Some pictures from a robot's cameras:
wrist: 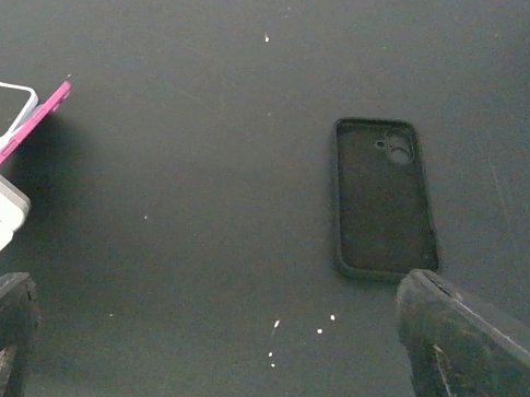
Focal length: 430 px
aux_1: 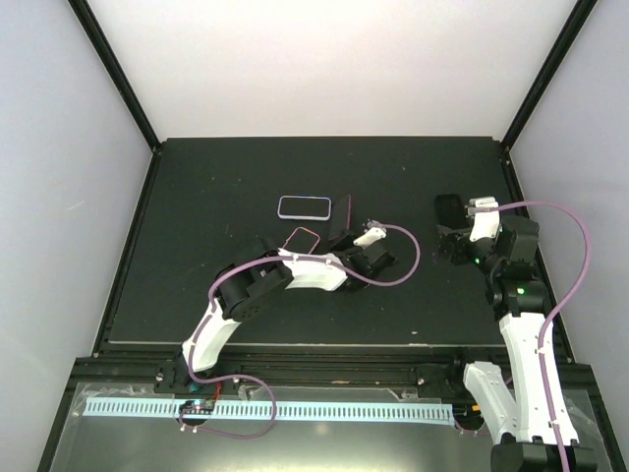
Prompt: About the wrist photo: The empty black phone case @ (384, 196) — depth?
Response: The z-distance from the camera to the empty black phone case @ (384, 196) is 36.2 centimetres.

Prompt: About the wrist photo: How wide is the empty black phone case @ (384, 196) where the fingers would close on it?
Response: Edge to edge, the empty black phone case @ (384, 196) spans 8.0 centimetres.

